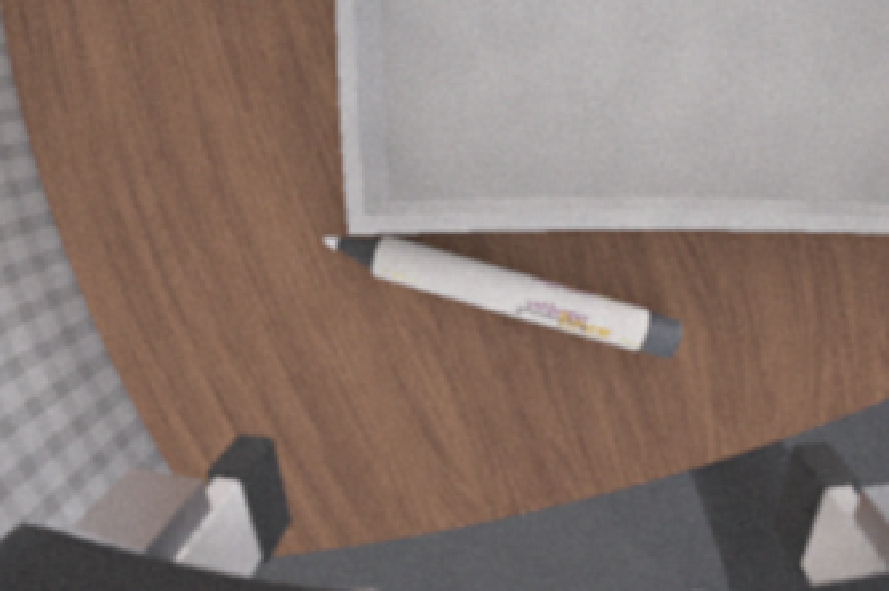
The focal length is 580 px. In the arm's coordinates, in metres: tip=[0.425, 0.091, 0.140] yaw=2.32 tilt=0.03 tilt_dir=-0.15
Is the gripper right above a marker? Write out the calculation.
Marker: pixel (515, 294)
Spot straight below the gripper: (542, 301)
Offset right in the picture ≈ -0.010 m
Offset up in the picture ≈ 0.002 m
Picture right, in the arm's axes = (cos(yaw), sin(yaw)) = (cos(2.32), sin(2.32)) = (-0.681, 0.732)
Picture up, in the arm's axes = (-sin(yaw), cos(yaw)) = (-0.732, -0.681)
Move = offset right × picture right + offset up × picture up = -0.010 × (-0.681, 0.732) + 0.002 × (-0.732, -0.681) = (0.005, -0.009) m
New position = tip + move = (0.425, 0.091) + (0.005, -0.009) = (0.430, 0.082) m
Length of the move = √(0.005² + (-0.009)²) = 0.010 m
Lined up (within 0.02 m)? 0.010 < 0.02, so yes
